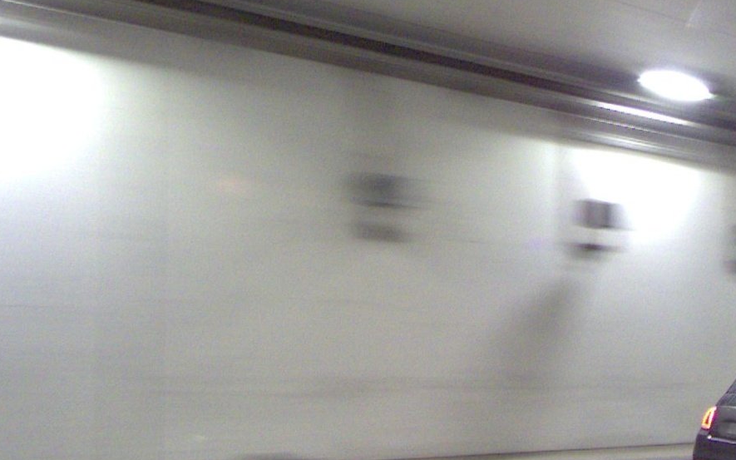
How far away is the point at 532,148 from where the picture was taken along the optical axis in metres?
10.6

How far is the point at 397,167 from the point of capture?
929 cm

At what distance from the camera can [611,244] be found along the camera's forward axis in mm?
11058

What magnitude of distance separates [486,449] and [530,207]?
10.8 feet

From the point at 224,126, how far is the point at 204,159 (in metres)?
0.40

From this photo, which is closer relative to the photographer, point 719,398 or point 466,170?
point 719,398

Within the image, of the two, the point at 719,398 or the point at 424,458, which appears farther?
the point at 424,458

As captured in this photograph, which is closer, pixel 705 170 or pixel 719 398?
pixel 719 398

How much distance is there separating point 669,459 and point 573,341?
12.7ft

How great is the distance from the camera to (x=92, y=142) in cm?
850

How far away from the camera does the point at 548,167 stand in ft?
35.0

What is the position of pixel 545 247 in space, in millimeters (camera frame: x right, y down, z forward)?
(2329, 205, 10568)

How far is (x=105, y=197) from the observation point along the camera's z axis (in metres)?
8.46

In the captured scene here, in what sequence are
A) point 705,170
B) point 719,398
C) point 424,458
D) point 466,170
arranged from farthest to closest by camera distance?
point 705,170 → point 466,170 → point 424,458 → point 719,398

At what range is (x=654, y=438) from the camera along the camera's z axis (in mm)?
6988

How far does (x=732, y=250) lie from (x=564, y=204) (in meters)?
3.26

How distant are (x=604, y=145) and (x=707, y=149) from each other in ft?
6.71

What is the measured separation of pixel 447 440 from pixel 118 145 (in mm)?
4693

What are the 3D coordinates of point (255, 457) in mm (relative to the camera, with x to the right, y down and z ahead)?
(-1116, 2189, 8182)

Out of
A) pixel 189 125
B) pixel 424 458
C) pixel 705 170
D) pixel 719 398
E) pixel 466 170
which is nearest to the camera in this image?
pixel 719 398

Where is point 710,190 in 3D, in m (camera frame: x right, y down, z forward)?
(5.14, -0.59, 11.93)

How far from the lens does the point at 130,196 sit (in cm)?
855

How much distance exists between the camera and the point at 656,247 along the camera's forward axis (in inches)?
449
